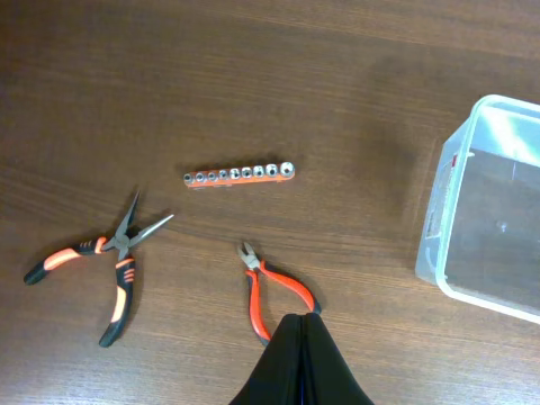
1. what depth is the spot at pixel (375, 371) at
A. 15 inches
B. 23 inches
A.
2. Report the depth value at the spot at pixel (136, 385).
A. 6 inches
B. 15 inches
C. 10 inches
D. 24 inches
B.
3. Checking: how far is the spot at pixel (151, 71) from my camera right now?
A. 148 inches
B. 36 inches
C. 73 inches
D. 18 inches
D.
4. Determine whether the spot at pixel (474, 240) or the spot at pixel (53, 87) is closer to the camera.
A. the spot at pixel (53, 87)
B. the spot at pixel (474, 240)
B.
5. Does the spot at pixel (296, 350) or the spot at pixel (213, 232) sit farther from the camera?
A. the spot at pixel (296, 350)
B. the spot at pixel (213, 232)
B.
